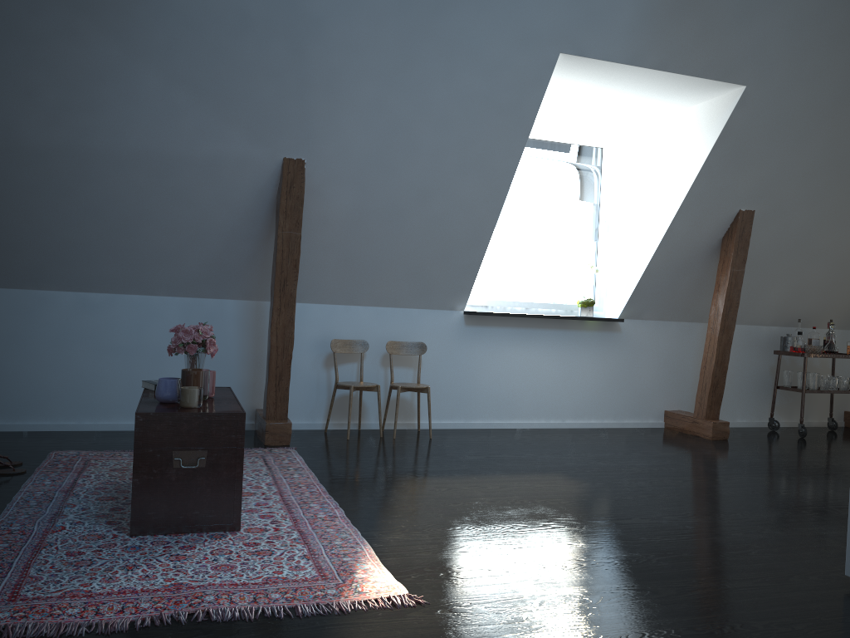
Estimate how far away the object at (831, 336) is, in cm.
653.9
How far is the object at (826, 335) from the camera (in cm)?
685.6
